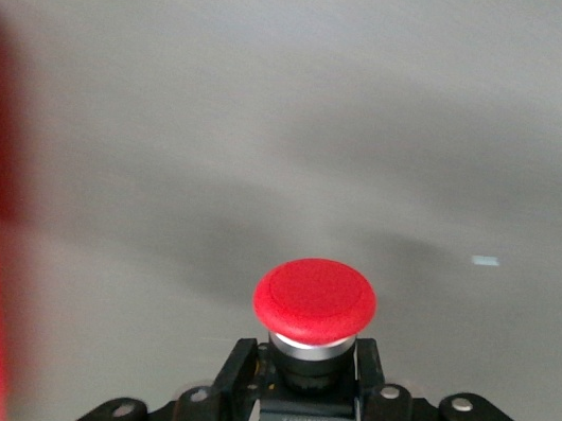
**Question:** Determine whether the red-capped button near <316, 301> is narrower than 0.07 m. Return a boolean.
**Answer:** True

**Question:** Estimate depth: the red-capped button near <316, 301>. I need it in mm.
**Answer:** 125

